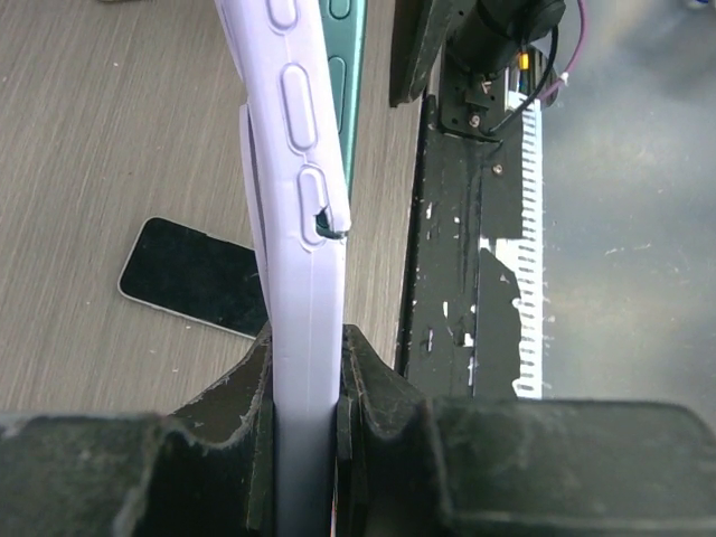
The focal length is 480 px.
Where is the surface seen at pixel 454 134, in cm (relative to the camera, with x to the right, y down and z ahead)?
(9.6, -13.5, 49.4)

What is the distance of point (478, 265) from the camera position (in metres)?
0.46

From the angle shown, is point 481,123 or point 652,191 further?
point 652,191

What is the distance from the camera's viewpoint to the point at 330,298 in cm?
7.8

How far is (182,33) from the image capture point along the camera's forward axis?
1.471 ft

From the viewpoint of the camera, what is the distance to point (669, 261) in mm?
522

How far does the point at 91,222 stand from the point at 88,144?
0.07 metres

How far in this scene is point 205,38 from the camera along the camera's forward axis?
453 millimetres

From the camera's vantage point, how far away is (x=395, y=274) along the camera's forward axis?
0.44m

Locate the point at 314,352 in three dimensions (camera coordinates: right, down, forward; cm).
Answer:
(-0.7, 1.4, 8.1)

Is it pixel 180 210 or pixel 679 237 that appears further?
pixel 679 237

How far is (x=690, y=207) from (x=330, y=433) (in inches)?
23.70

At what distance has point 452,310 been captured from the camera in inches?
17.40

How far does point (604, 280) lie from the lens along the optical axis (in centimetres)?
49.3

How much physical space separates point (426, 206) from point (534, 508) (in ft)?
1.45

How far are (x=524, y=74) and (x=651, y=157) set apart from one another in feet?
0.56

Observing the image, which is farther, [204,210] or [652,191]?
[652,191]
